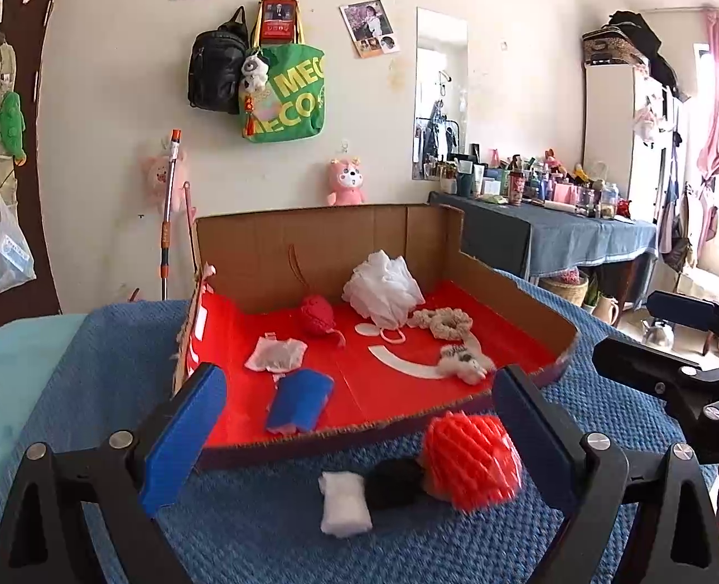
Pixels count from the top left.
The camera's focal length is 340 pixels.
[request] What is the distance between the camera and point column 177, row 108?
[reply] about 107 cm
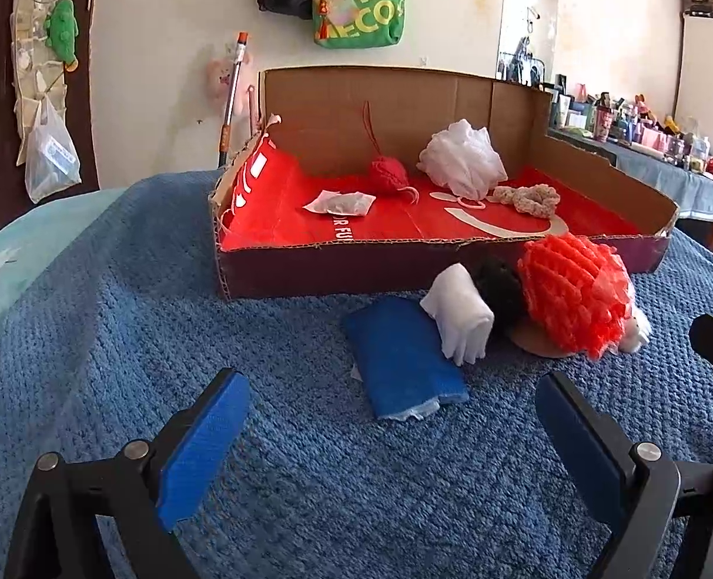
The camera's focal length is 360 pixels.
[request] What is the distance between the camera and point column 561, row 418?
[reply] about 9 cm
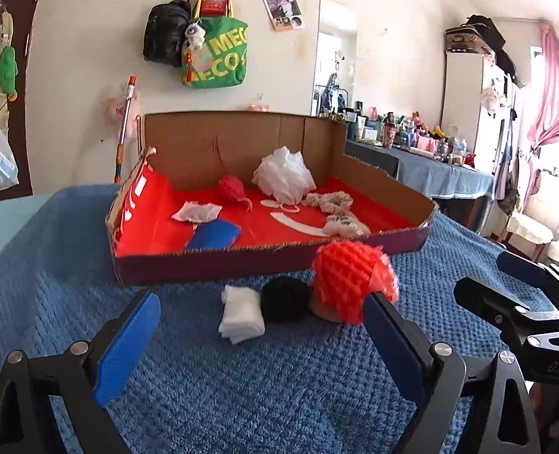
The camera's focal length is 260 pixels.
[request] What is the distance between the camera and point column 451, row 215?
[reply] about 173 cm
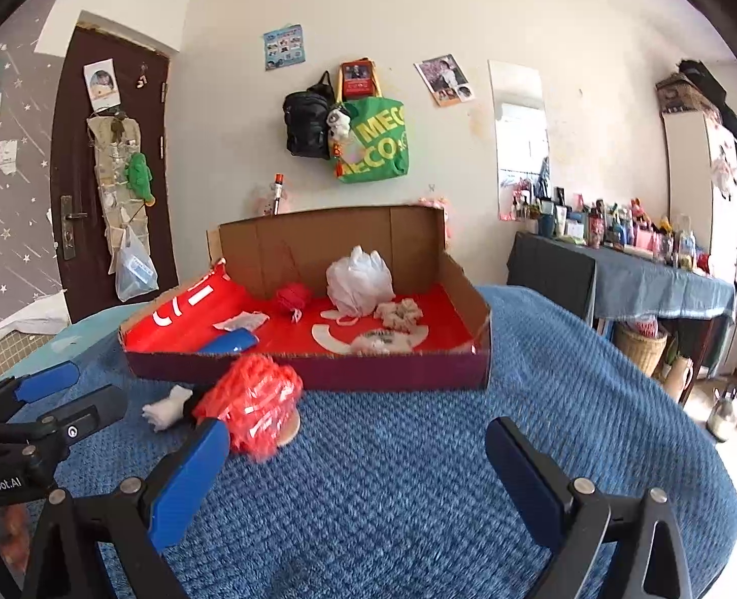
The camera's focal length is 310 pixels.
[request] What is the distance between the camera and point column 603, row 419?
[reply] about 18 cm
